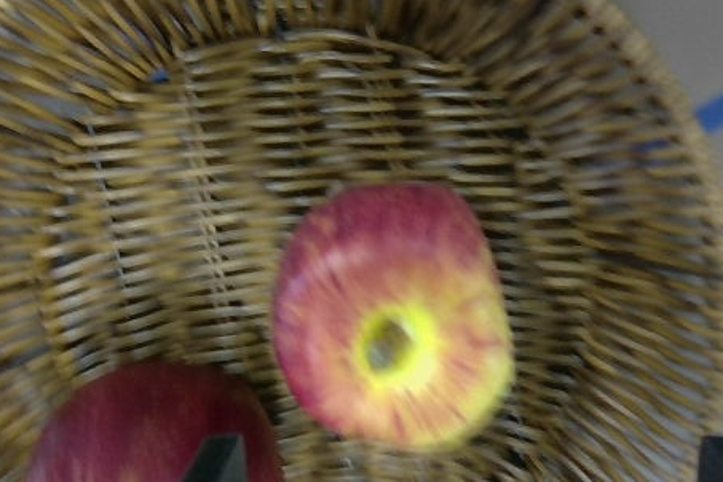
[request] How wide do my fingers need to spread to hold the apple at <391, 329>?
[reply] 59 mm
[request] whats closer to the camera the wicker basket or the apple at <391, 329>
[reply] The apple
